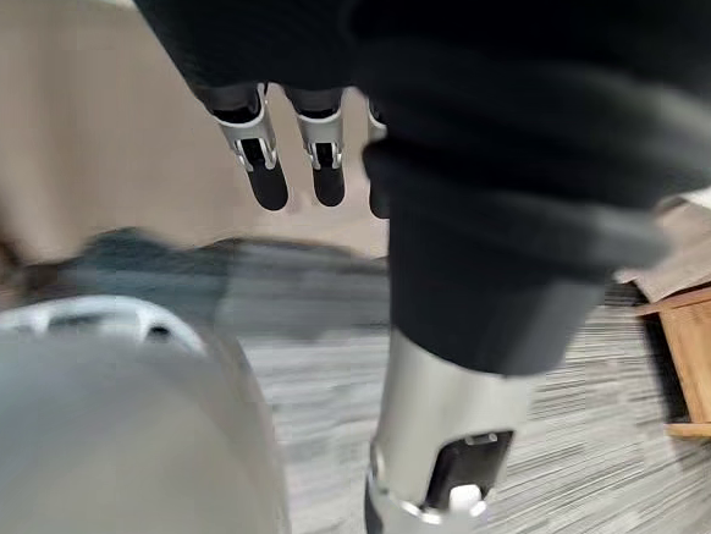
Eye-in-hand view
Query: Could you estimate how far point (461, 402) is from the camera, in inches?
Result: Around 2.8 inches.
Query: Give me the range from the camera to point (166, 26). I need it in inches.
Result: Around 2.8 inches.
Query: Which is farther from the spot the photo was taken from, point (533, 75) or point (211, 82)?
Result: Point (211, 82).
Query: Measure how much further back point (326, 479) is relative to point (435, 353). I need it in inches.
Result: Around 21.9 inches.
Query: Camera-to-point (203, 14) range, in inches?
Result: Around 2.6 inches.
